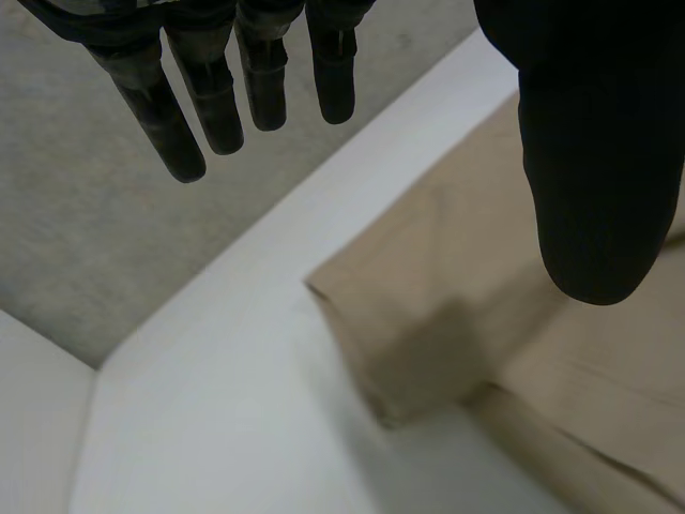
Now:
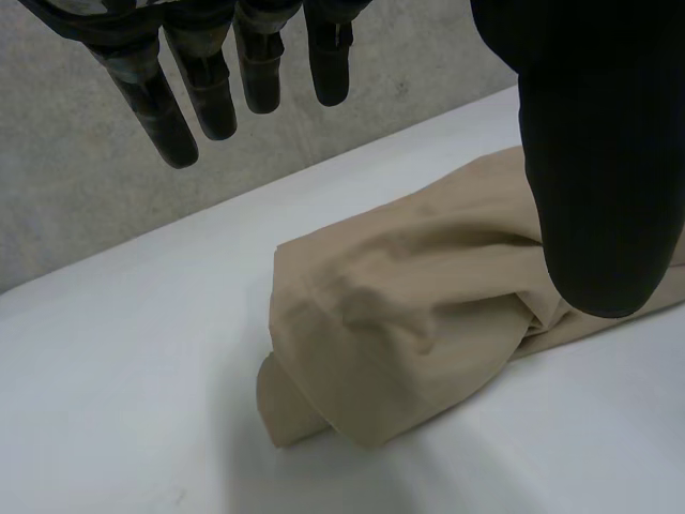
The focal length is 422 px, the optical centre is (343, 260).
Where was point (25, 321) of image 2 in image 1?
[147, 377]
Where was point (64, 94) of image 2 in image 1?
[99, 160]
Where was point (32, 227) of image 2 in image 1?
[112, 290]
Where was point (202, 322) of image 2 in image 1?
[321, 338]
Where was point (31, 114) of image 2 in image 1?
[77, 188]
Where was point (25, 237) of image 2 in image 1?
[109, 300]
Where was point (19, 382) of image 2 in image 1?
[179, 435]
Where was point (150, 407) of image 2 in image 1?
[317, 430]
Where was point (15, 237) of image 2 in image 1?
[101, 303]
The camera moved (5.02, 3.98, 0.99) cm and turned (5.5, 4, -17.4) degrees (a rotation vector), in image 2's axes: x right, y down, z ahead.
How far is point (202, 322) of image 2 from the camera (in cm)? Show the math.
Same point in image 1: (321, 338)
Lens distortion: small
Without the rotation = (321, 338) rotated by (-5.5, -4, 17.4) degrees = (262, 366)
Shift in x = 262 − 202 = 60 px
Pixels from centre = 262 − 343 = -81 px
Depth = (focal length × move right − pixels from centre × move ahead) ÷ shift = (422 × 5.02 − (-81) × 0.99) ÷ 60 = (2118.44 − (-80.19)) ÷ 60 = 2198.63 ÷ 60 = 36.6 cm
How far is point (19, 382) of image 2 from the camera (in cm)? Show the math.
Same point in image 1: (179, 435)
Lens distortion: small
Without the rotation = (179, 435) rotated by (-5.5, -4, 17.4) degrees = (82, 424)
Shift in x = 82 − 19 = 63 px
Pixels from centre = 82 − 343 = -261 px
Depth = (focal length × move right − pixels from centre × move ahead) ÷ shift = (422 × 5.02 − (-261) × 0.99) ÷ 63 = (2118.44 − (-258.39)) ÷ 63 = 2376.83 ÷ 63 = 37.7 cm
